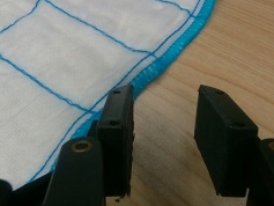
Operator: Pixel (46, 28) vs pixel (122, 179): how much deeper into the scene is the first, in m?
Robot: 0.078
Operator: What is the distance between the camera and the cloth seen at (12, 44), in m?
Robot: 0.147
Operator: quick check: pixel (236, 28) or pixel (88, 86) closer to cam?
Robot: pixel (88, 86)
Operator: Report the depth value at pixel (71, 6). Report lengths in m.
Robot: 0.163
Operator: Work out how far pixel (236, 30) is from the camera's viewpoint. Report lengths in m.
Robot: 0.152
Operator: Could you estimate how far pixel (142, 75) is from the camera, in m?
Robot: 0.134
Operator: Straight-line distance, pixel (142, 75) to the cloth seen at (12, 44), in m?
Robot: 0.080
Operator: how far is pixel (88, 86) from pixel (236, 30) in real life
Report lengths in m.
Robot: 0.095
